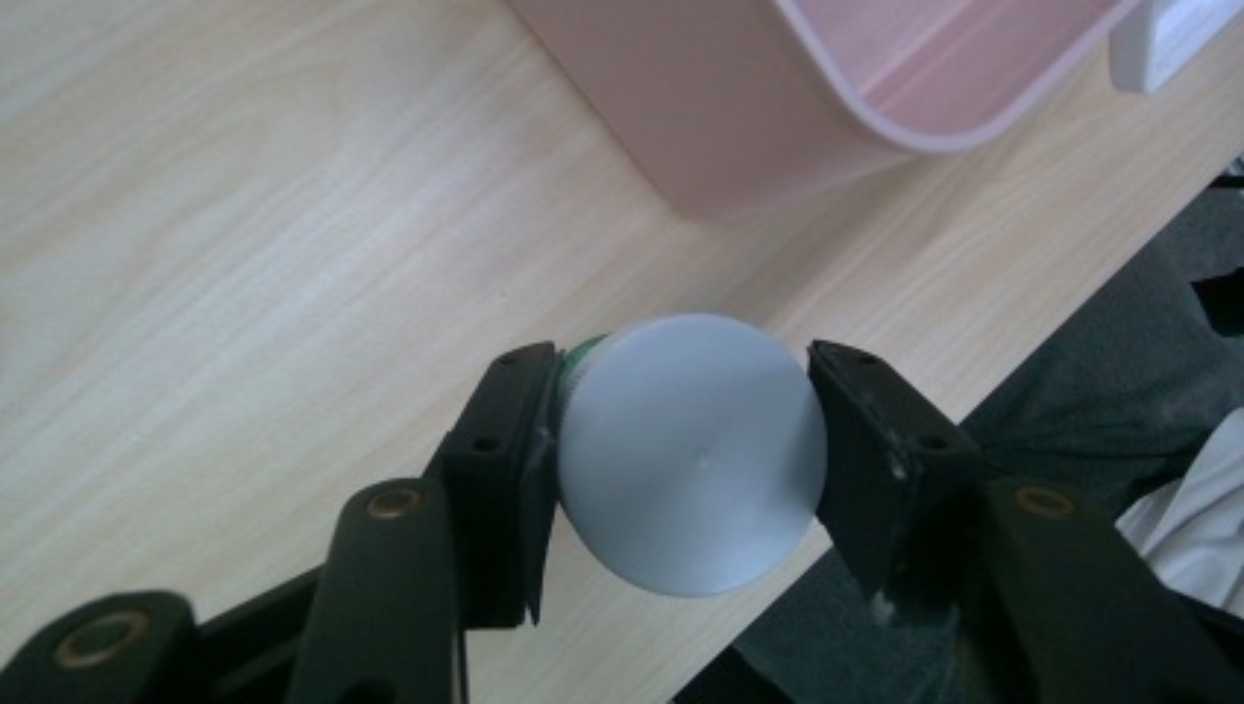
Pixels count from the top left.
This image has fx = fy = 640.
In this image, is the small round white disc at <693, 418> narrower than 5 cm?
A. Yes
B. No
A.
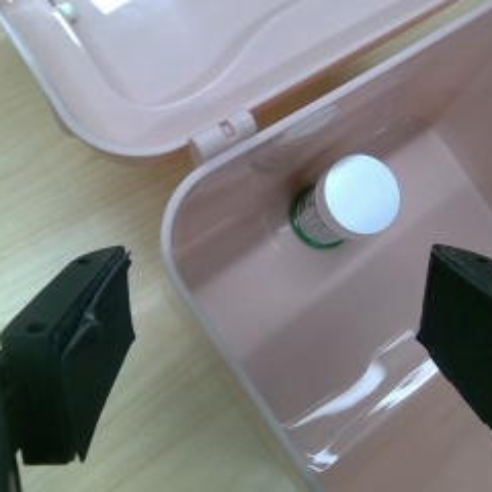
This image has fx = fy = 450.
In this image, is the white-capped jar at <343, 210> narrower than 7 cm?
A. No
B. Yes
B.
